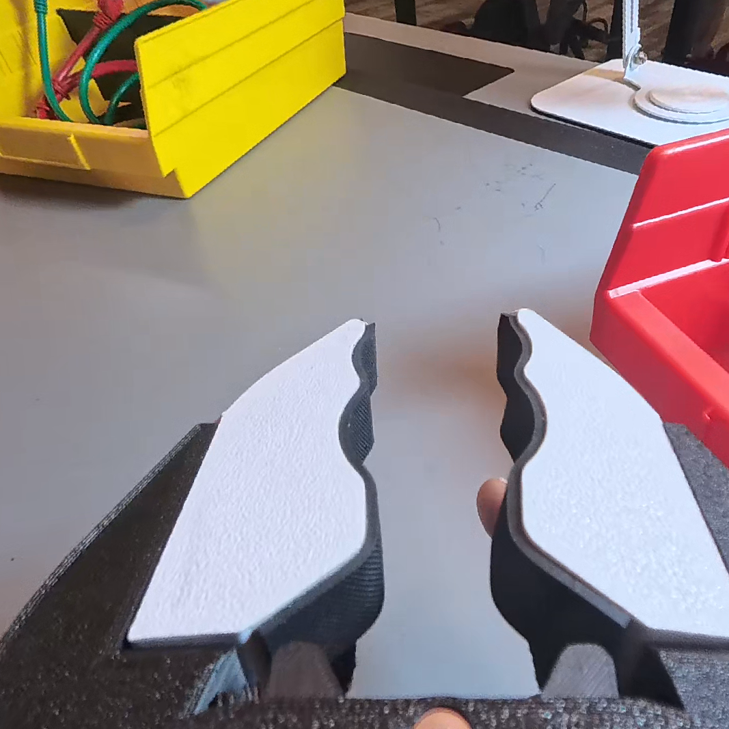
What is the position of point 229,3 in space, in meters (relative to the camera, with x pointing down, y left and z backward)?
(-0.242, 0.084, -0.384)

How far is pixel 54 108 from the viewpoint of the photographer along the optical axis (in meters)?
0.46

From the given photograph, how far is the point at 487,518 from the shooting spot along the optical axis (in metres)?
0.19

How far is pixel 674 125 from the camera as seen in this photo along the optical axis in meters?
0.40

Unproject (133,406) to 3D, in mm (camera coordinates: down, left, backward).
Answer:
(19, 101, -270)

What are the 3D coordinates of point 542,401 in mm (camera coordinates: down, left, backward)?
(7, -33, -95)

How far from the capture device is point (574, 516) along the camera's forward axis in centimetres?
7.3

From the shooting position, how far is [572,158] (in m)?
0.39

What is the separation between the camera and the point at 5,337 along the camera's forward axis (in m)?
0.32

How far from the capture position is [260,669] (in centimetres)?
6.7

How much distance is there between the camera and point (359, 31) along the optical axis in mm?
677

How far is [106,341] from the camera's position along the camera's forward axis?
1.007ft
